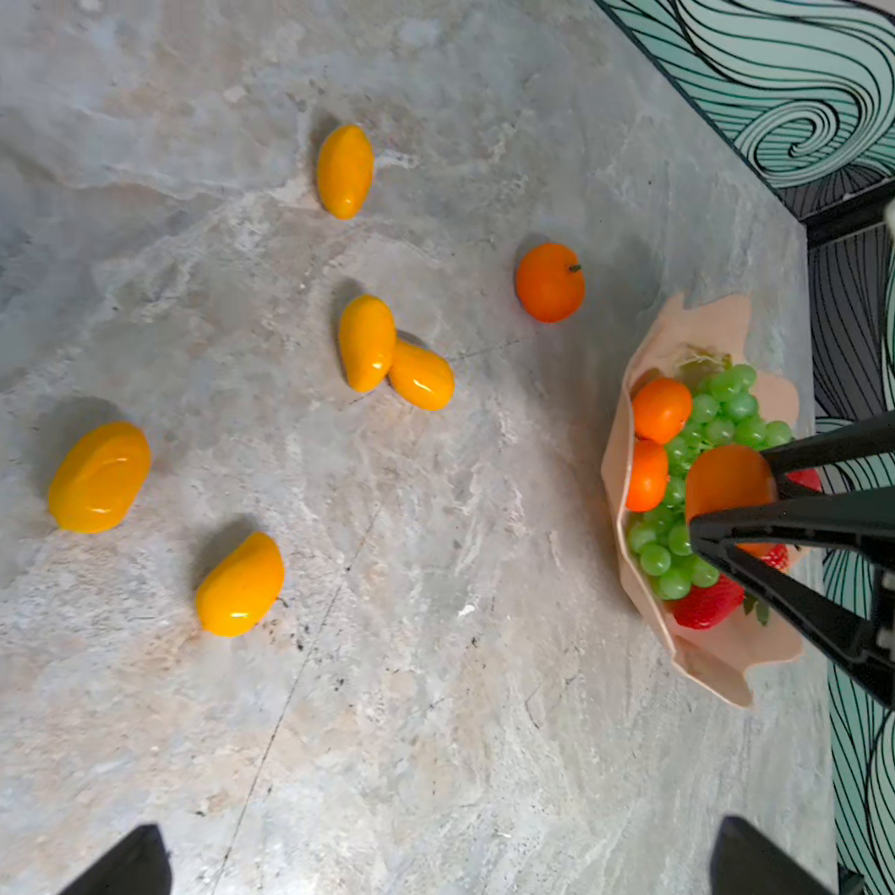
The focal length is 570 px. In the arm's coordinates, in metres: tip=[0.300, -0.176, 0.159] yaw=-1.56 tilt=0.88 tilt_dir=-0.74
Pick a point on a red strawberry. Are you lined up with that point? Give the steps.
Red strawberry: at (705, 607)
Spot straight below the gripper: (185, 707)
Offset right in the picture ≈ 0.302 m
Offset up in the picture ≈ 0.029 m
Picture right, in the arm's axes = (cos(yaw), sin(yaw)) = (cos(-1.56), sin(-1.56)) = (0.011, -1.000)
Picture up, in the arm's axes = (-sin(yaw), cos(yaw)) = (1.000, 0.011)
Move = offset right × picture right + offset up × picture up = 0.302 × (0.011, -1.000) + 0.029 × (1.000, 0.011) = (0.032, -0.302) m
New position = tip + move = (0.300, -0.176) + (0.032, -0.302) = (0.332, -0.478) m
Length of the move = √(0.032² + (-0.302)²) = 0.304 m
Lined up (within 0.02 m)? 0.304 ≥ 0.02, so no
